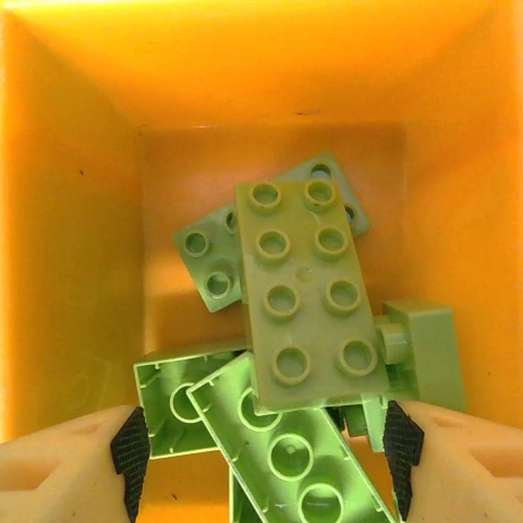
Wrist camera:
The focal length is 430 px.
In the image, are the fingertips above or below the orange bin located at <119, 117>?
The fingertips appear below the orange bin located at <119, 117> in the image.
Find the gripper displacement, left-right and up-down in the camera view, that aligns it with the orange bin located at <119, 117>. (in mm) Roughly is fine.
Just 47 mm left and 56 mm up.
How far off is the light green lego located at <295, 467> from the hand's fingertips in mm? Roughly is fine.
Roughly 38 mm.
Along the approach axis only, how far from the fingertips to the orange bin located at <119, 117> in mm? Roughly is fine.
75 mm along the approach axis.
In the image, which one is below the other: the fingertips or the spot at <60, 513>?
In the image, the spot at <60, 513> is below the fingertips.
